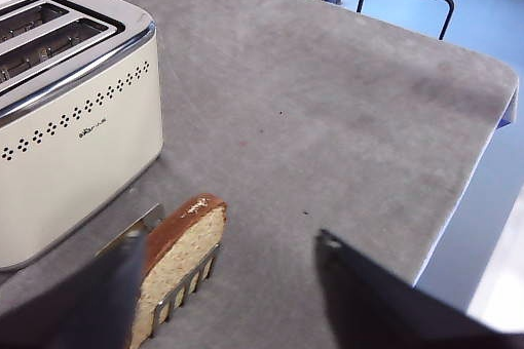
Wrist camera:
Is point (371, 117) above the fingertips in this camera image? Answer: yes
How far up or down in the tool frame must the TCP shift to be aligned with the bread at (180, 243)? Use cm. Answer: down by 9.7
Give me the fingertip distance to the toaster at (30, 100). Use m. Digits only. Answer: 0.279
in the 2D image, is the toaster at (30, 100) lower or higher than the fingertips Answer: higher
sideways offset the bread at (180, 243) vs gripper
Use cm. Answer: left by 3.4
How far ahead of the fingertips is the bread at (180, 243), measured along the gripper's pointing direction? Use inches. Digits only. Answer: 6.2
